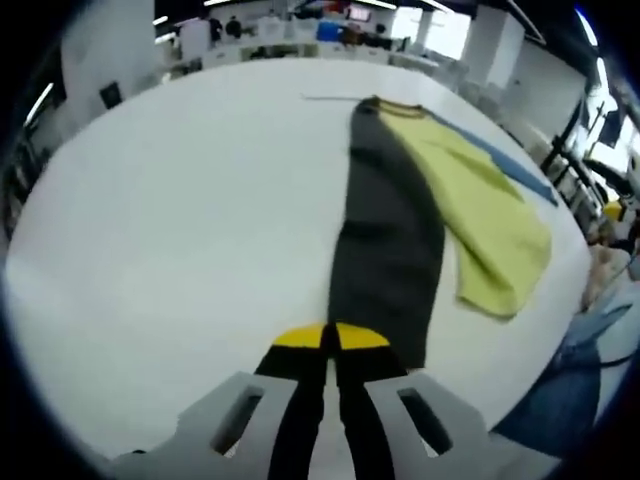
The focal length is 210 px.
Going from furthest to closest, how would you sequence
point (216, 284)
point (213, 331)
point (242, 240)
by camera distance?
point (242, 240) > point (216, 284) > point (213, 331)

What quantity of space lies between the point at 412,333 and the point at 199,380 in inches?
6.35

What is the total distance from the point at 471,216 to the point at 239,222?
0.836 feet

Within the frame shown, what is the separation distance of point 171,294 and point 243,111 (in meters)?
0.33

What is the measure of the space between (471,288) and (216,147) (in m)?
0.35

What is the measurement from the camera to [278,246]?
0.18 m

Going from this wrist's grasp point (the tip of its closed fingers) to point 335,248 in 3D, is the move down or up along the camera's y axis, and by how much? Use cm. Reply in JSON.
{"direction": "up", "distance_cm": 3.8}

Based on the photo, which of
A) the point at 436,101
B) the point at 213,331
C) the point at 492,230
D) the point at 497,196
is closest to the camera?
the point at 213,331

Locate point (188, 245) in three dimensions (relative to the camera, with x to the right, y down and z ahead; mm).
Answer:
(-129, 11, 166)

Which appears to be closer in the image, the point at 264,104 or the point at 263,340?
the point at 263,340

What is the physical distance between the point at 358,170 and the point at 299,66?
62.4cm

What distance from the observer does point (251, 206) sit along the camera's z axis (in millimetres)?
198

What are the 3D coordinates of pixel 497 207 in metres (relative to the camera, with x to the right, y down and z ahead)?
(0.246, -0.039, 0.235)

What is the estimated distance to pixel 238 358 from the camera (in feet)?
0.40

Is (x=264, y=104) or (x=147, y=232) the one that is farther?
(x=264, y=104)

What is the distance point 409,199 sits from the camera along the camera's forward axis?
21.0cm

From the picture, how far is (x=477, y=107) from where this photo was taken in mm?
2241

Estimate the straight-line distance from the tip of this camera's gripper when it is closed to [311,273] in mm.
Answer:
47

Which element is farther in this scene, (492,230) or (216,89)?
(216,89)

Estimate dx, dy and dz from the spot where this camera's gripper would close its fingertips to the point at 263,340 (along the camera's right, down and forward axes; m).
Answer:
(-0.043, 0.025, 0.008)

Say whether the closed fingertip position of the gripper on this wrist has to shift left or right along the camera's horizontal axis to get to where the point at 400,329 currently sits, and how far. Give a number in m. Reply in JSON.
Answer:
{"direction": "right", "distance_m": 0.054}

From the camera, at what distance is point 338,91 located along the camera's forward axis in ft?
1.35

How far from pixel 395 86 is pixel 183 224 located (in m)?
0.66

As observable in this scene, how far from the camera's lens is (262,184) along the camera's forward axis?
0.706 feet

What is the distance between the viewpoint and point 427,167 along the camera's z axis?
25.7 centimetres

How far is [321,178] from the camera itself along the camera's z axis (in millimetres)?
228

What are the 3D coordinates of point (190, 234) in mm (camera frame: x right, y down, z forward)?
(-131, 0, 172)
